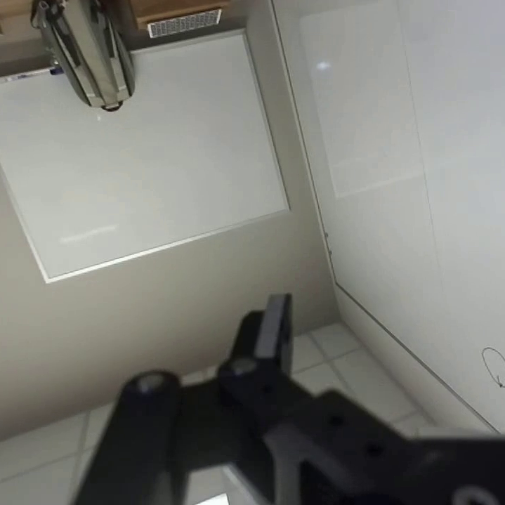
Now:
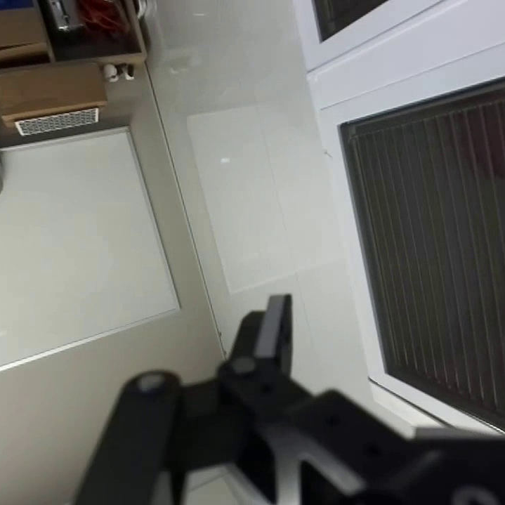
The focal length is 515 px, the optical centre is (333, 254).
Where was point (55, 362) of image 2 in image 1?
[180, 254]
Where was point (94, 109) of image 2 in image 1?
[217, 11]
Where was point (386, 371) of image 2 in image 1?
out of view
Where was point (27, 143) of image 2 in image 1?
[155, 46]
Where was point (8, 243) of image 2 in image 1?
[139, 142]
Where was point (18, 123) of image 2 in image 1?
[149, 26]
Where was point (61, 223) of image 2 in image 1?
[184, 124]
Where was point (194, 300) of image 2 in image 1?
[301, 204]
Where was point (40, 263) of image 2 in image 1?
[167, 163]
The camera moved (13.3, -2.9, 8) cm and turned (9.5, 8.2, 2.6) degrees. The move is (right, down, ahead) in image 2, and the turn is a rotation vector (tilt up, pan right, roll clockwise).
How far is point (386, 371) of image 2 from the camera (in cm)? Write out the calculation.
In image 1: out of view, so can't triangulate
Depth ≈ 41.7 cm
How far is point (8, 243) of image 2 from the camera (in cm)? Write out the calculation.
In image 1: (139, 142)
Lens distortion: small
Corrected for the turn = (139, 142) rotated by (-9.5, -8.2, -2.6) degrees = (51, 236)
Parallax in x = 51 − 8 = 43 px
Pixels from centre = 51 − 333 = -282 px
Depth = (focal length × move right − pixels from centre × move ahead) ÷ parallax = (515 × 13.3 − (-282) × 8) ÷ 43 = (6849.5 − (-2256)) ÷ 43 = 9105.5 ÷ 43 = 211.8 cm
